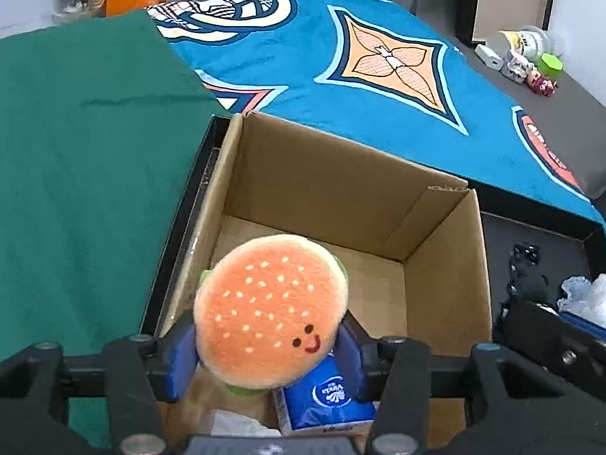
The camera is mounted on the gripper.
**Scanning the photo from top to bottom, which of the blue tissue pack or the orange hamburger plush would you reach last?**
the blue tissue pack

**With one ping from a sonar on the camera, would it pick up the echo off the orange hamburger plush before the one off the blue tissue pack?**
yes

